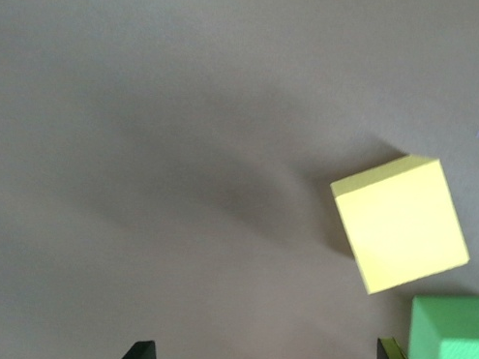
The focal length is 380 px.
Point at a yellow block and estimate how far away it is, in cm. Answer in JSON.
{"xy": [396, 207], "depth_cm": 21.1}
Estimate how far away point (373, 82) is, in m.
0.252
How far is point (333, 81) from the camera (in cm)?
25.3
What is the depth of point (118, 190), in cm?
27.4
